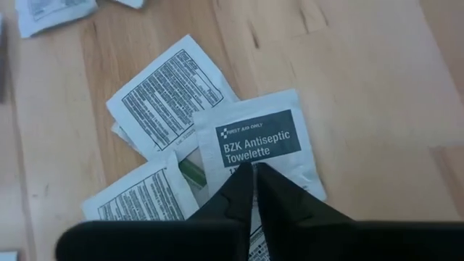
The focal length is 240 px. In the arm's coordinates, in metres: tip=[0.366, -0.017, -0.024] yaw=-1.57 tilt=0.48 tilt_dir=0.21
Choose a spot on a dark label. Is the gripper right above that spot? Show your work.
Dark label: pixel (259, 138)
Where the gripper would land: (255, 171)
Offset right in the picture ≈ 0.002 m
Offset up in the picture ≈ 0.015 m
Picture right, in the arm's axes = (cos(yaw), sin(yaw)) = (cos(-1.57), sin(-1.57)) = (0.001, -1.000)
Picture up, in the arm's axes = (-sin(yaw), cos(yaw)) = (1.000, 0.001)
Move = offset right * picture right + offset up * picture up = 0.002 * (0.001, -1.000) + 0.015 * (1.000, 0.001) = (0.015, -0.002) m
Goal = tip + move = (0.366, -0.017) + (0.015, -0.002) = (0.381, -0.019) m
Length of the move = sqrt(0.015^2 + (-0.002)^2) = 0.015 m
Lined up (within 0.02 m)? 0.015 < 0.02, so yes
